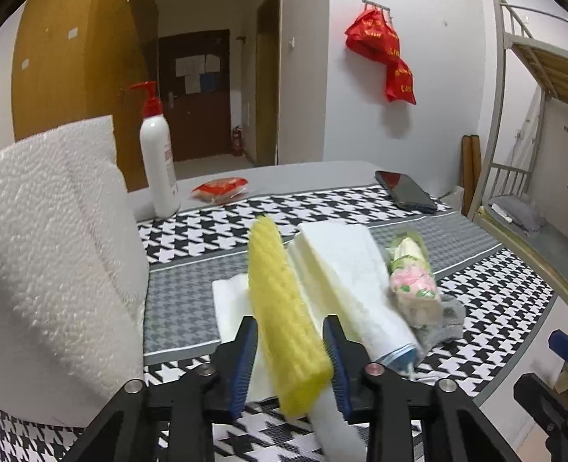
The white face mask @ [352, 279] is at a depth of 0.154 meters.
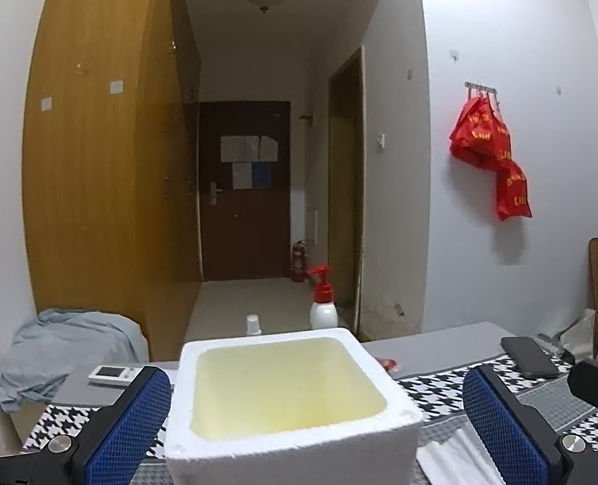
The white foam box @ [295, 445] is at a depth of 0.191 meters.
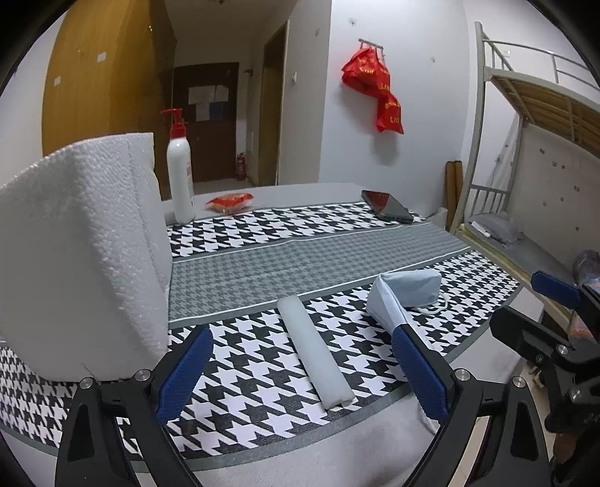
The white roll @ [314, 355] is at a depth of 0.162 meters.
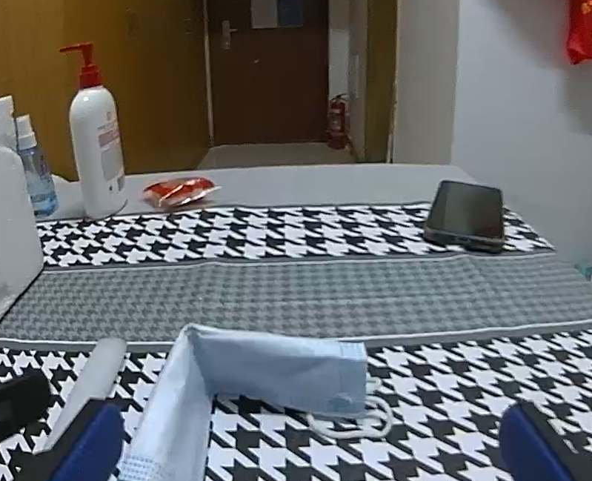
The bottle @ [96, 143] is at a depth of 0.454 meters.
